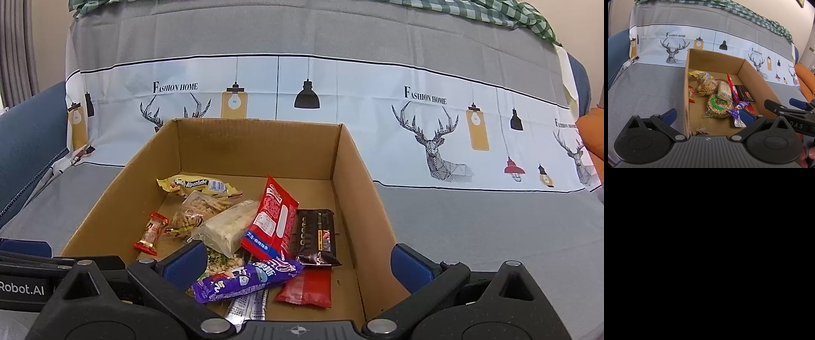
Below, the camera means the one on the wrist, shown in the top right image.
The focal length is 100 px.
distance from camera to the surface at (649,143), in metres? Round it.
~0.05 metres
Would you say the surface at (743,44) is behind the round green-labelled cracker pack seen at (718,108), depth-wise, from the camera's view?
Yes
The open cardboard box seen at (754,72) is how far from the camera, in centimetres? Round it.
~39 centimetres
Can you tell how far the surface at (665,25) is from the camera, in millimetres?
~472 millimetres
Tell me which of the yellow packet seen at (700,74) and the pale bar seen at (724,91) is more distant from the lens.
The yellow packet
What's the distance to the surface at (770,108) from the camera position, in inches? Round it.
~6 inches
